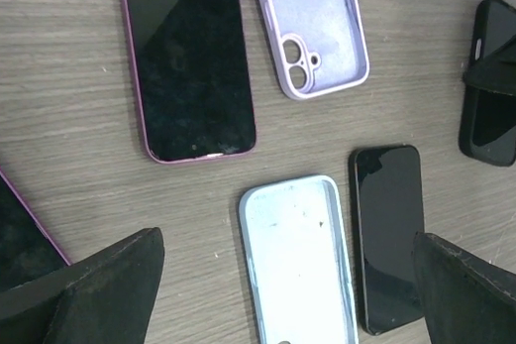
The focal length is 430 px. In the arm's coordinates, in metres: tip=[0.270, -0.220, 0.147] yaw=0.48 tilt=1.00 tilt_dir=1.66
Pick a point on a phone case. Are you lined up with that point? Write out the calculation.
Phone case: at (289, 211)
Spot straight below the gripper: (177, 222)
Gap right in the picture ≈ 0.077 m
Gap up in the picture ≈ 0.006 m
Picture right, in the arm's axes = (cos(yaw), sin(yaw)) = (cos(0.48), sin(0.48)) = (0.887, 0.462)
Picture up, in the arm's axes = (-sin(yaw), cos(yaw)) = (-0.462, 0.887)
Move = gap right · picture right + gap up · picture up = 0.077 · (0.887, 0.462) + 0.006 · (-0.462, 0.887) = (0.066, 0.041) m
Goal = tip + move = (0.270, -0.220) + (0.066, 0.041) = (0.336, -0.179) m
Length of the move = √(0.066² + 0.041²) = 0.078 m
Lined up (within 0.02 m)? 0.078 ≥ 0.02, so no
